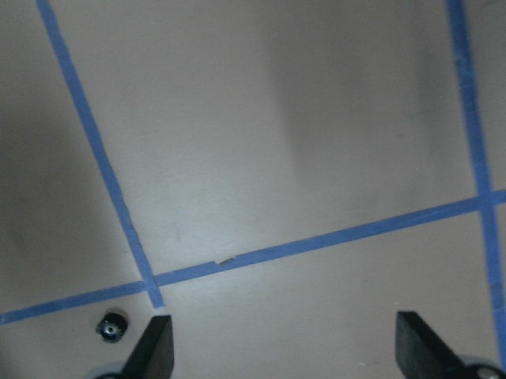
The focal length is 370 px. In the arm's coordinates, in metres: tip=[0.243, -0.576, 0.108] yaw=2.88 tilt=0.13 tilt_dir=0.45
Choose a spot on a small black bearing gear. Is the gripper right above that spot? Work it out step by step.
Small black bearing gear: at (113, 325)
Where the gripper would land: (285, 239)
Error right in the image ≈ -0.139 m
Error up in the image ≈ -0.075 m
Image right, in the arm's axes = (cos(yaw), sin(yaw)) = (cos(2.88), sin(2.88)) = (-0.966, 0.259)
Image up, in the arm's axes = (-sin(yaw), cos(yaw)) = (-0.259, -0.966)
Move = error right × image right + error up × image up = -0.139 × (-0.966, 0.259) + (-0.075) × (-0.259, -0.966) = (0.154, 0.036) m
Goal = tip + move = (0.243, -0.576) + (0.154, 0.036) = (0.397, -0.540) m
Distance to move = √(0.154² + 0.036²) = 0.158 m
Lined up (within 0.02 m)? 0.158 ≥ 0.02, so no
